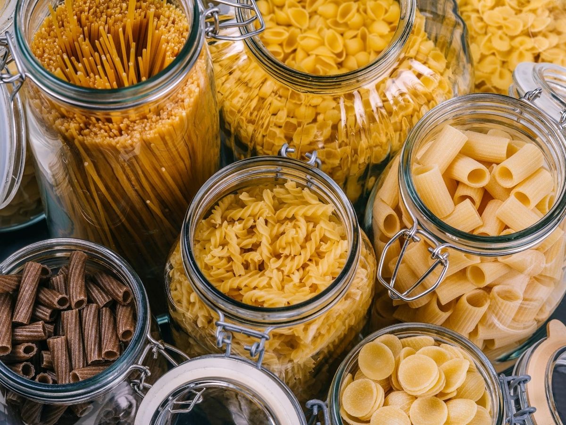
**Question:** How far from the camera would you say the glass jar at (x=275, y=327) is? Tell me briefly.
**Answer:** About 52.9 centimetres.

**Question:** What is the depth value of the brown pasta tube at (x=27, y=293)? Tell me briefly.
**Answer:** 56.0 centimetres.

**Question:** What distance separates the pale yellow pasta at (x=467, y=172) from the jar filled with pasta at (x=271, y=270)? Tell me briefly.
**Answer:** About 12.8 centimetres apart.

